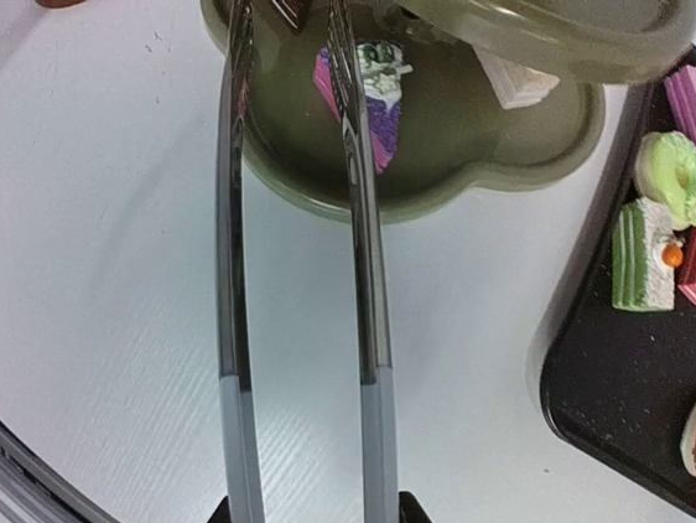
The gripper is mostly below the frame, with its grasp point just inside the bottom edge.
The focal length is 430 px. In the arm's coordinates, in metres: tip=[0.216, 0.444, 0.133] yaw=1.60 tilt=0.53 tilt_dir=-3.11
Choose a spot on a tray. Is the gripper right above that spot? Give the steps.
Tray: pixel (628, 397)
Where the gripper would land: (319, 412)
Error right in the picture ~ 0.205 m
Error up in the picture ~ -0.006 m (as if seen from straight overhead; perspective puts the point's pixel above the landing spot)
Picture right, in the arm's axes = (cos(yaw), sin(yaw)) = (cos(1.60), sin(1.60)) = (-0.029, 1.000)
Picture up, in the arm's axes = (-sin(yaw), cos(yaw)) = (-1.000, -0.029)
Move = error right * picture right + error up * picture up = 0.205 * (-0.029, 1.000) + (-0.006) * (-1.000, -0.029) = (0.000, 0.205) m
New position = tip + move = (0.216, 0.444) + (0.000, 0.205) = (0.216, 0.649) m
Distance to move = sqrt(0.000**2 + 0.205**2) = 0.205 m
Lined up (within 0.02 m)? 0.205 >= 0.02, so no
